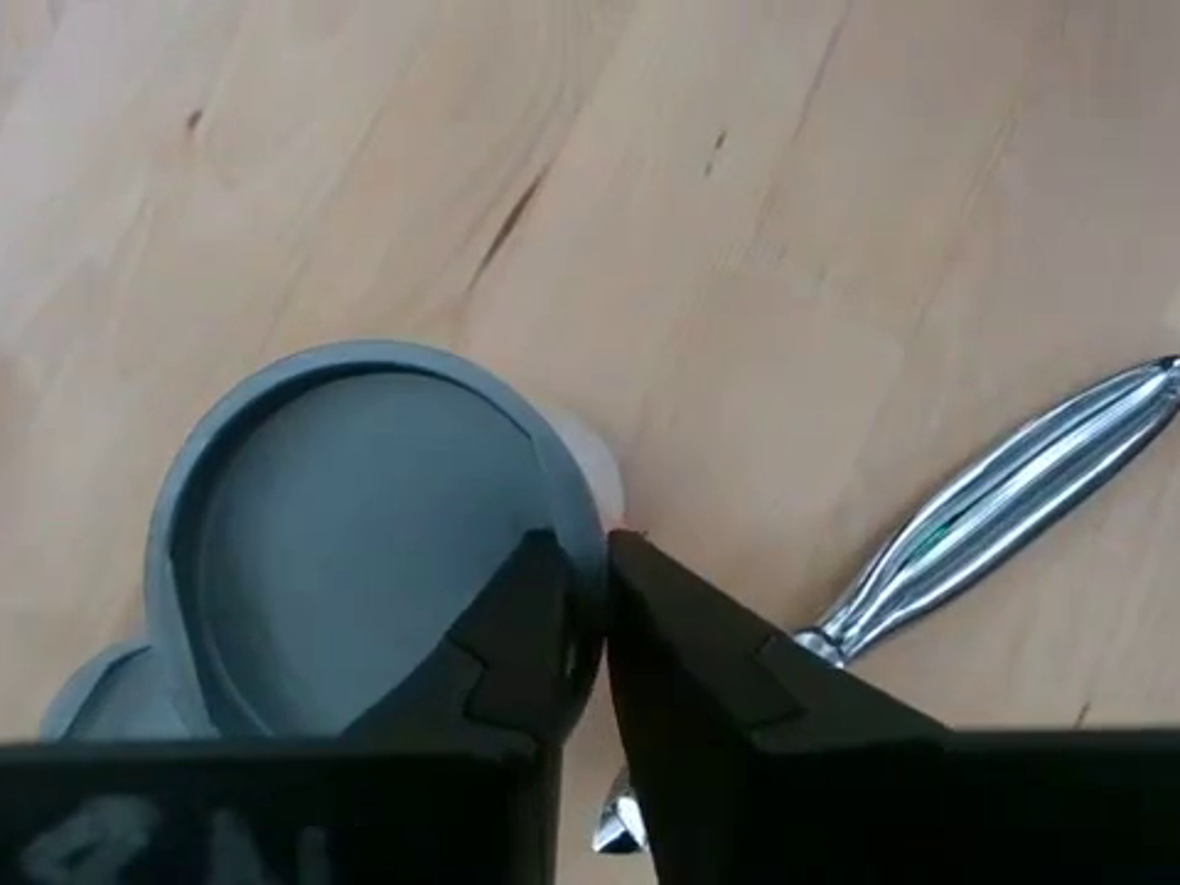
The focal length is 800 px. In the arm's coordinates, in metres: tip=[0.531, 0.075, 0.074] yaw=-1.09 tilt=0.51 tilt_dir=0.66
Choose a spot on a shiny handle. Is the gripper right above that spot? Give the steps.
Shiny handle: pixel (1004, 502)
Spot straight below the gripper: (586, 568)
Gap right in the picture ≈ 0.091 m
Gap up in the picture ≈ 0.014 m
Picture right, in the arm's axes = (cos(yaw), sin(yaw)) = (cos(-1.09), sin(-1.09)) = (0.462, -0.887)
Picture up, in the arm's axes = (-sin(yaw), cos(yaw)) = (0.887, 0.462)
Move = gap right × picture right + gap up × picture up = 0.091 × (0.462, -0.887) + 0.014 × (0.887, 0.462) = (0.054, -0.074) m
Target = tip + move = (0.531, 0.075) + (0.054, -0.074) = (0.585, 0.001) m
Length of the move = √(0.054² + (-0.074)²) = 0.092 m
Lined up (within 0.02 m)? 0.092 ≥ 0.02, so no
